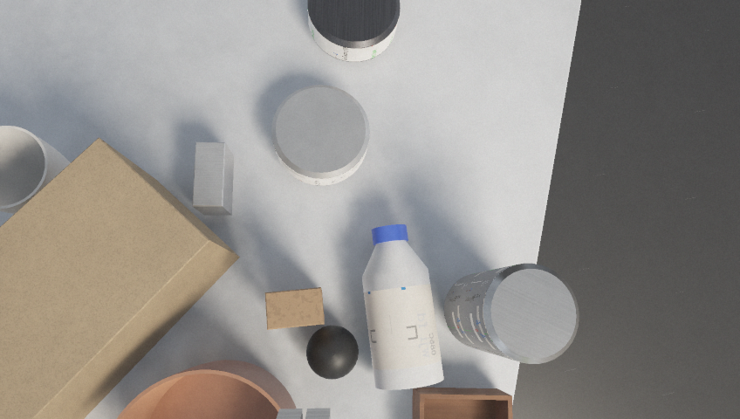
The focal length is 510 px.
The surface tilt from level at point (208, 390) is 0 degrees.
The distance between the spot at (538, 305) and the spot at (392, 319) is 11.3 cm.
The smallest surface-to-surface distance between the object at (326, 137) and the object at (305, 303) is 9.4 cm.
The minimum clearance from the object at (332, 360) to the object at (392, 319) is 1.0 cm.
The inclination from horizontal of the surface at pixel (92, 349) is 1 degree.
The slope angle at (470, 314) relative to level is 90 degrees.
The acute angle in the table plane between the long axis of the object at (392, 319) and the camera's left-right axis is 83 degrees.
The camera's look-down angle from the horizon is 78 degrees.
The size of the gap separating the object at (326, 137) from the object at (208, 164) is 3.7 cm.
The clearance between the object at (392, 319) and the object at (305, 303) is 3.4 cm.
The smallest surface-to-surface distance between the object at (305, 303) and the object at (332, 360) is 0.5 cm.
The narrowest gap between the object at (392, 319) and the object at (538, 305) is 1.4 cm.
